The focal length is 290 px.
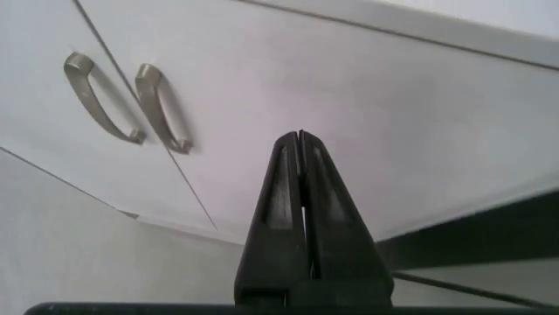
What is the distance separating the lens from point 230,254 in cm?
84.0

